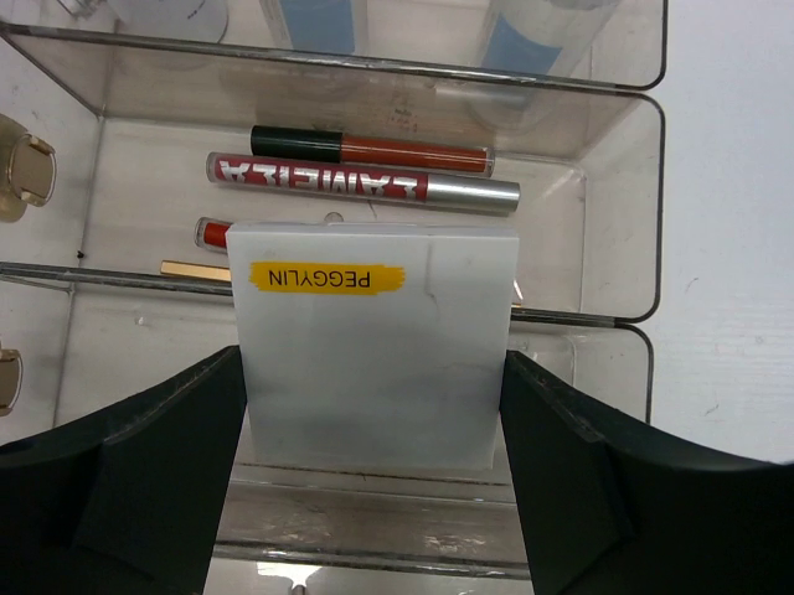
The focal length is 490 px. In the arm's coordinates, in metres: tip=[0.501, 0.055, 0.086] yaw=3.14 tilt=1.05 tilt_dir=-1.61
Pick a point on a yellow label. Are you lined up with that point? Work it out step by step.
Yellow label: at (288, 278)
Going straight down, the gripper lands at: (374, 360)
Gap right in the image ≈ -0.022 m
Gap up in the image ≈ 0.019 m
Image right, in the arm's axes = (cos(yaw), sin(yaw)) = (cos(3.14), sin(3.14)) = (-1.000, 0.002)
Image up, in the arm's axes = (-sin(yaw), cos(yaw)) = (-0.002, -1.000)
Move = gap right × image right + gap up × image up = -0.022 × (-1.000, 0.002) + 0.019 × (-0.002, -1.000) = (0.022, -0.019) m
Goal = tip + move = (0.501, 0.055) + (0.022, -0.019) = (0.523, 0.036) m
Length of the move = √(0.022² + (-0.019)²) = 0.029 m
Lined up (within 0.02 m)? 0.029 ≥ 0.02, so no
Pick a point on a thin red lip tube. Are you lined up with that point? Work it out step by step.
Thin red lip tube: at (285, 143)
Going straight down, the gripper lands at: (374, 360)
Gap right in the image ≈ -0.037 m
Gap up in the image ≈ 0.092 m
Image right, in the arm's axes = (cos(yaw), sin(yaw)) = (cos(3.14), sin(3.14)) = (-1.000, 0.002)
Image up, in the arm's axes = (-sin(yaw), cos(yaw)) = (-0.002, -1.000)
Move = gap right × image right + gap up × image up = -0.037 × (-1.000, 0.002) + 0.092 × (-0.002, -1.000) = (0.037, -0.092) m
Goal = tip + move = (0.501, 0.055) + (0.037, -0.092) = (0.538, -0.037) m
Length of the move = √(0.037² + (-0.092)²) = 0.099 m
Lined up (within 0.02 m)? 0.099 ≥ 0.02, so no
